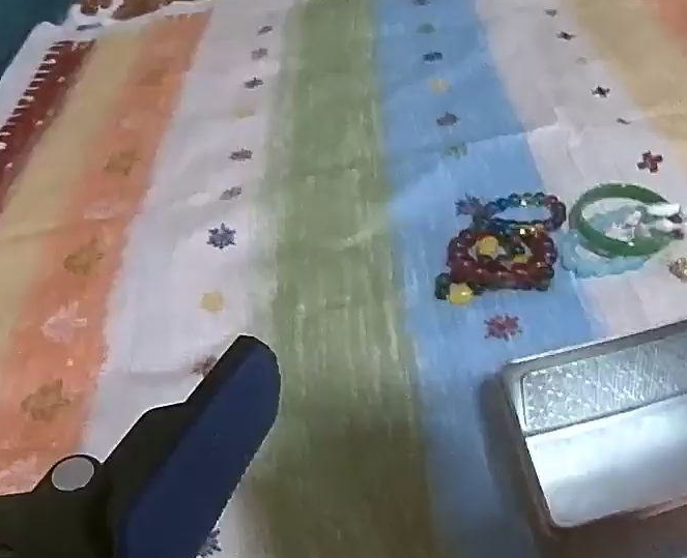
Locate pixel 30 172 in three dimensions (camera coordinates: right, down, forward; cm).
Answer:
(-34.5, -9.4, 62.4)

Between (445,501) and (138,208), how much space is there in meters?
0.363

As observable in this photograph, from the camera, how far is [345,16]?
71.2 centimetres

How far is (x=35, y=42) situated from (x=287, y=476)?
0.774m

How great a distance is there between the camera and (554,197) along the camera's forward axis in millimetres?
441

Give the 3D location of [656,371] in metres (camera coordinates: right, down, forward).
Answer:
(0.155, 0.052, 0.295)

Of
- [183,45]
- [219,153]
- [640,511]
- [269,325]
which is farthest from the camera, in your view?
[183,45]

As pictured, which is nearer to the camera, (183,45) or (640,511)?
(640,511)

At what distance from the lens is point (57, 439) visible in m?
0.386

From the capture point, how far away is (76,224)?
541mm

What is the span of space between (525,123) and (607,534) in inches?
14.79

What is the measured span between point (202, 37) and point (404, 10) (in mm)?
257

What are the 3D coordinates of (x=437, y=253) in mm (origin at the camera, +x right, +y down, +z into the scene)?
(65, -18, 434)

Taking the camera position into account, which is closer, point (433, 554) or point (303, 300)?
point (433, 554)

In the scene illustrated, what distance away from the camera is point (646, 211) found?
410 mm

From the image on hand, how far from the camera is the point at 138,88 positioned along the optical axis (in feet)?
2.287

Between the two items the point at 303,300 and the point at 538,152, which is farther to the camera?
the point at 538,152

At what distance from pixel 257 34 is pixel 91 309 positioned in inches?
16.25

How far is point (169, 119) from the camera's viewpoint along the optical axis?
62.9 cm

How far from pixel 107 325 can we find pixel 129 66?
1.377 ft

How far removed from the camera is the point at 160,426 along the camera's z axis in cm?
9.6

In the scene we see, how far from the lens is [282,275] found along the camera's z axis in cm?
44.8

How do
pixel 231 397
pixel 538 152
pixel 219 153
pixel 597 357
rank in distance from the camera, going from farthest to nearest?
pixel 219 153 > pixel 538 152 > pixel 597 357 > pixel 231 397
